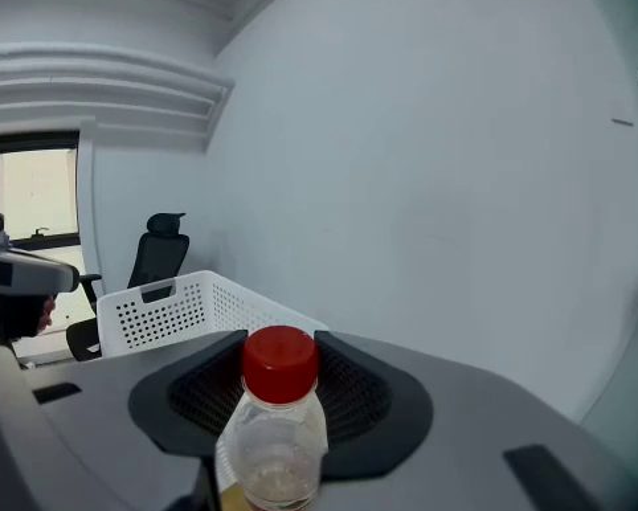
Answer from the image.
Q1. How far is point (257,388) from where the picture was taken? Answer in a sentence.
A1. The distance from the camera to point (257,388) comes out to 7.9 cm.

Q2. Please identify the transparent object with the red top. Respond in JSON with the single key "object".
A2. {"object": "bottle"}

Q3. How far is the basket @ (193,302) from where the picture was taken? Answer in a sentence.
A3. The distance between the lens and the basket @ (193,302) is 41.9 cm.

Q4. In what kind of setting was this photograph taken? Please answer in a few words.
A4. An indoor room with white walls

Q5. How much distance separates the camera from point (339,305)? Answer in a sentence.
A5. In this image, the depth of point (339,305) is roughly 88.6 cm.

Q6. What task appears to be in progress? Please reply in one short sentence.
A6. The gripper appears to be grasping or handling a clear bottle with a red cap.

